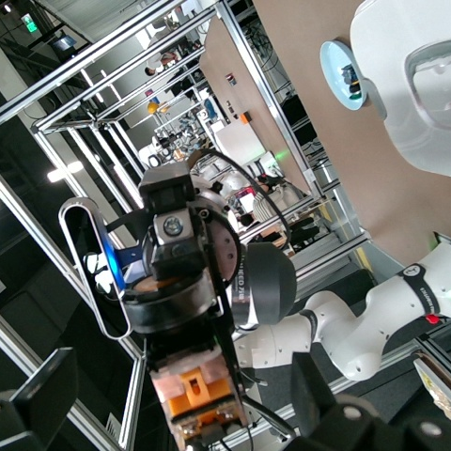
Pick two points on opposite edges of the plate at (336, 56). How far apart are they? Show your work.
Physical size ≈ 17.7 cm
Edges: (329, 41), (355, 110)
Apparent size = √((355 - 329)² + (110 - 41)²) = 74 px
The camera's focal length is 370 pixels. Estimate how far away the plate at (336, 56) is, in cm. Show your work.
Depth = focal length · physical size / apparent size = 370 · 17.7 / 74 = 88.5 cm
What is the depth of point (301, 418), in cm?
12.9
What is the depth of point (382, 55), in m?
0.445
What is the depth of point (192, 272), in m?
0.279
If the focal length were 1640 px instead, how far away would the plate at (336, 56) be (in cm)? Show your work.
Depth = focal length · physical size / apparent size = 1640 · 17.7 / 74 = 392.3 cm
